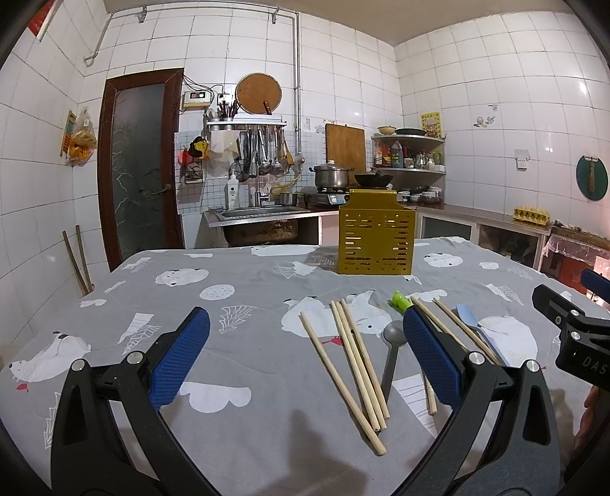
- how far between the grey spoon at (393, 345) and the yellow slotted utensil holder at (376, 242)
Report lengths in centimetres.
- Looks like 23.3 cm.
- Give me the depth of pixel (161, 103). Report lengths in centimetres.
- Looks like 125.1 cm.
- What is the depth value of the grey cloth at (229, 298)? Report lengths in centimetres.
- 36.4 cm or so.
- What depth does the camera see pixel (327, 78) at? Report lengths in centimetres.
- Somewhere near 175.4 cm.
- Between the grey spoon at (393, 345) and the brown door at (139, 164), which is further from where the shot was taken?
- I think the brown door.
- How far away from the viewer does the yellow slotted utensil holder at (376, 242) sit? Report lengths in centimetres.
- It's about 43.7 cm away.
